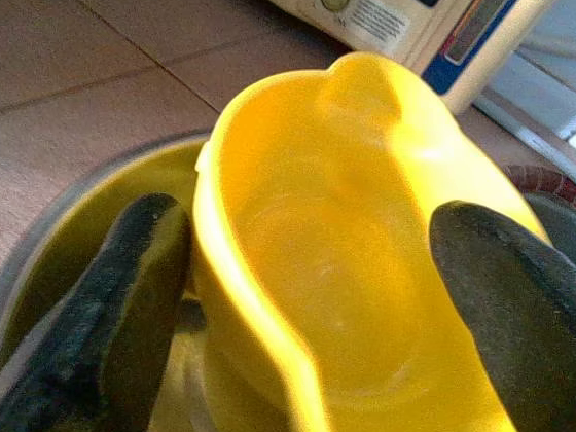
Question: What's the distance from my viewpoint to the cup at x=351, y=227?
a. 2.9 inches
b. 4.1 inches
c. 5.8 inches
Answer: c.

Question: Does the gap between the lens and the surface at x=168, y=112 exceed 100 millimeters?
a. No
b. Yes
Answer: b.

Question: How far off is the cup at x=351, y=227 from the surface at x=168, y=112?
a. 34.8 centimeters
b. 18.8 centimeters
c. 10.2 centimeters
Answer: c.

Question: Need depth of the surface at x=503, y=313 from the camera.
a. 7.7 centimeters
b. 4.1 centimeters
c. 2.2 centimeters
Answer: a.

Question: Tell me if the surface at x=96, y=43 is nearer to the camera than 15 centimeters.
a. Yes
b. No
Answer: b.

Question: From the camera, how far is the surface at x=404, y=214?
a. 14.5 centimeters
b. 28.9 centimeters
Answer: a.

